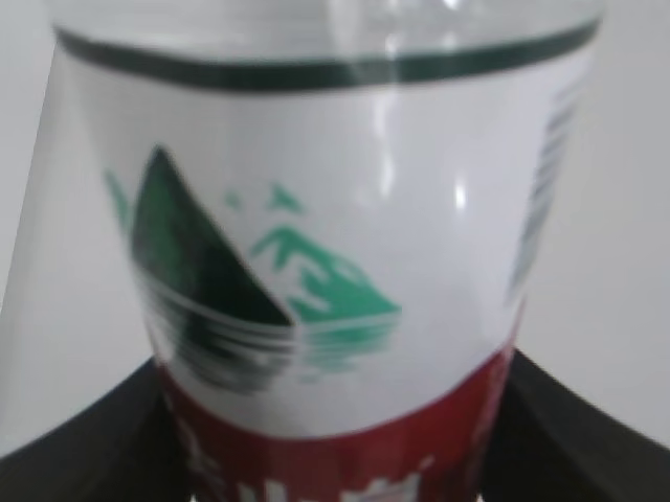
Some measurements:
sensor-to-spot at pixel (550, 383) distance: 8.8 cm
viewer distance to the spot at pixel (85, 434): 7.3 cm
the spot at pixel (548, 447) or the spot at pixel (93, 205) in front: the spot at pixel (548, 447)
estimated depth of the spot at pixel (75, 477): 6.2 cm
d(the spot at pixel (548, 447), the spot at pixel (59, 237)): 41.0 cm
